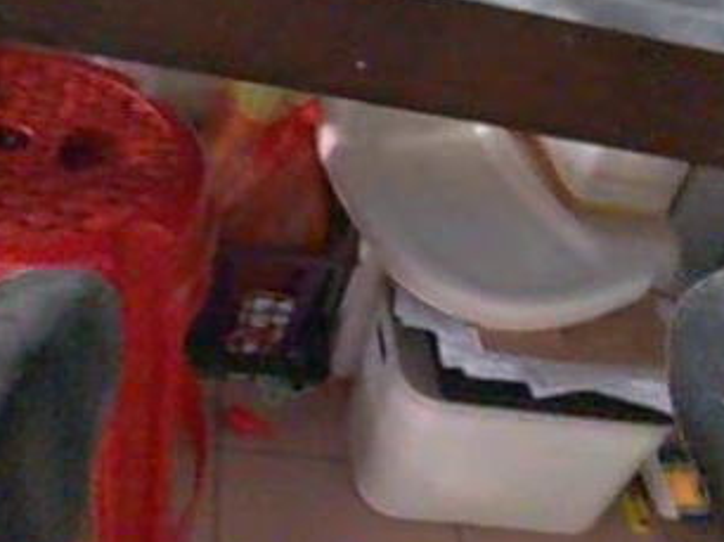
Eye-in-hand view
A string stretched from the surface at [230, 131] to the surface at [117, 519] would measure 47.7 cm.
A string stretched from the surface at [502, 389] to the surface at [88, 110] would measure 49.4 cm.
A string stretched from the surface at [287, 330] to the surface at [514, 394] would measure 33.8 cm.
The difference in camera distance, the surface at [514, 394] minus the surface at [117, 519], is 21.6 cm.
Between the surface at [386, 230] and the surface at [88, 110], the lens is nearest to the surface at [88, 110].
Between the surface at [287, 330] and the surface at [502, 389], the one closer to the camera is the surface at [502, 389].
